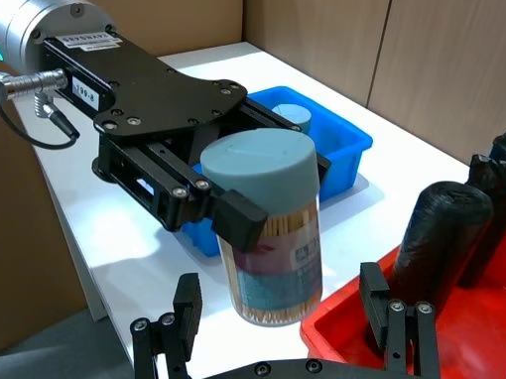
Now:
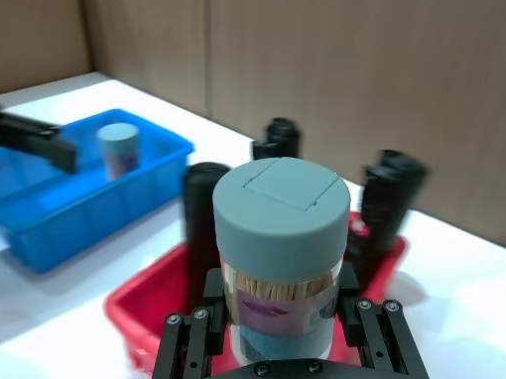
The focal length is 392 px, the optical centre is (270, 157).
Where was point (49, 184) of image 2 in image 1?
hidden
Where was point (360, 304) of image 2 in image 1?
on the gripper
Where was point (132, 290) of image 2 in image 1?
[328, 312]
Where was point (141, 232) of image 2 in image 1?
hidden
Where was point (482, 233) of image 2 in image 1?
out of view
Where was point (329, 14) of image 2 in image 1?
out of view
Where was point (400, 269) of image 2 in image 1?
out of view
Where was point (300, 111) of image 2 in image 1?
[492, 115]
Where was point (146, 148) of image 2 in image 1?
[310, 134]
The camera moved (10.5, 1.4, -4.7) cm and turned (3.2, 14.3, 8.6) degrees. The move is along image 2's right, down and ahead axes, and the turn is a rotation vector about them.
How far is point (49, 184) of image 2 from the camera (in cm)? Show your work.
Same point in image 1: hidden, so can't triangulate
Estimated depth ≈ 54.5 cm
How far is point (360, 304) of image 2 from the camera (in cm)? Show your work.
Same point in image 1: it moves with the camera, so can't triangulate
Estimated depth ≈ 14.0 cm
